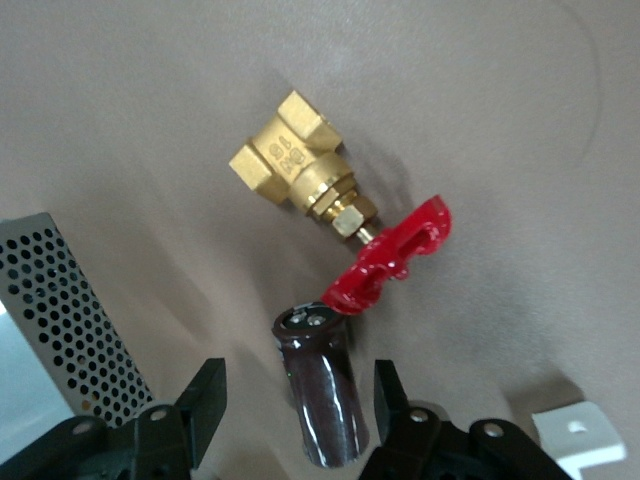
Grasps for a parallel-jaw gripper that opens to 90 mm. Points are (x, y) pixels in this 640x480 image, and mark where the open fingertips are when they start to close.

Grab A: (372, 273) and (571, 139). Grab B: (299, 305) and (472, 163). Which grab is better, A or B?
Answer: B

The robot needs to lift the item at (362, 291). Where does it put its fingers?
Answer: [[346, 200], [415, 280]]

